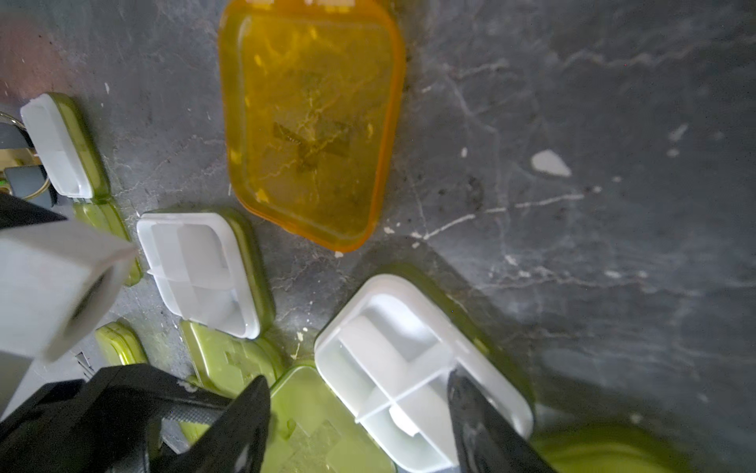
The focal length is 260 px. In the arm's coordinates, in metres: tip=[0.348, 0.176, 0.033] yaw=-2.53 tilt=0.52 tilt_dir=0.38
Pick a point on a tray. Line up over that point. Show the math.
Tray: at (401, 360)
Spot straight below the gripper: (376, 371)
Gap right in the picture ~ 0.006 m
Gap up in the picture ~ 0.002 m
Picture right, in the arm's axes = (cos(yaw), sin(yaw)) = (cos(-2.53), sin(-2.53)) = (-0.819, -0.574)
Picture up, in the arm's axes = (-sin(yaw), cos(yaw)) = (0.574, -0.819)
Move = gap right * picture right + gap up * picture up = 0.006 * (-0.819, -0.574) + 0.002 * (0.574, -0.819) = (-0.004, -0.005) m
Goal = tip + move = (0.348, 0.176) + (-0.004, -0.005) = (0.344, 0.171) m
Length of the move = sqrt((-0.004)**2 + (-0.005)**2) = 0.006 m
Already lined up (within 0.02 m)? 0.006 < 0.02, so yes
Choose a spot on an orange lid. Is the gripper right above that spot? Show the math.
Orange lid: at (310, 135)
Spot straight below the gripper: (376, 371)
Gap right in the picture ~ -0.036 m
Gap up in the picture ~ 0.080 m
Picture right, in the arm's axes = (cos(yaw), sin(yaw)) = (cos(-2.53), sin(-2.53)) = (-0.819, -0.574)
Picture up, in the arm's axes = (-sin(yaw), cos(yaw)) = (0.574, -0.819)
Move = gap right * picture right + gap up * picture up = -0.036 * (-0.819, -0.574) + 0.080 * (0.574, -0.819) = (0.075, -0.045) m
Goal = tip + move = (0.348, 0.176) + (0.075, -0.045) = (0.423, 0.131) m
Length of the move = sqrt(0.075**2 + (-0.045)**2) = 0.087 m
Lined up (within 0.02 m)? 0.087 >= 0.02, so no
